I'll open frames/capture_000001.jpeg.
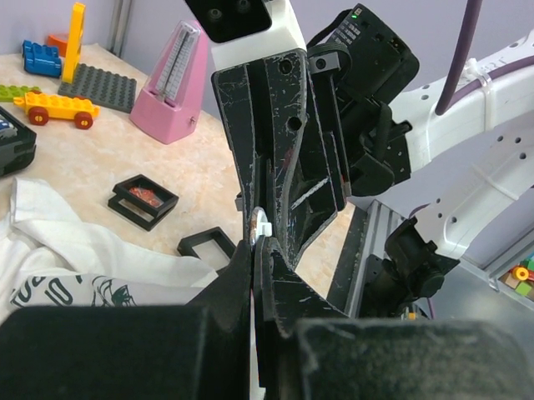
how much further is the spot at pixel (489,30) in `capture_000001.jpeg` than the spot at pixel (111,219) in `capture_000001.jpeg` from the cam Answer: 16.1 centimeters
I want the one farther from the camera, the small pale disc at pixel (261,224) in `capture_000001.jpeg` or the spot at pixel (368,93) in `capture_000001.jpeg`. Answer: the spot at pixel (368,93) in `capture_000001.jpeg`
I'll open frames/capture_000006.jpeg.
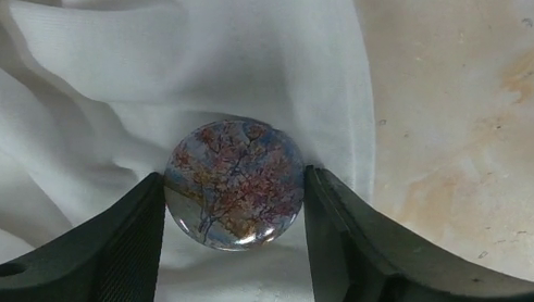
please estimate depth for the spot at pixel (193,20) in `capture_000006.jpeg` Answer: 12.1 centimeters
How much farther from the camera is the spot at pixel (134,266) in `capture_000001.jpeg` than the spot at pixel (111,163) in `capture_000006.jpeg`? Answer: 29.0 centimeters
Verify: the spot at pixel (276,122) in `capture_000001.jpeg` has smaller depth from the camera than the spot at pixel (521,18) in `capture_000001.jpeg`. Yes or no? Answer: yes
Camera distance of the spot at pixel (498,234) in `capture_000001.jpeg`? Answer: 77.9 centimeters
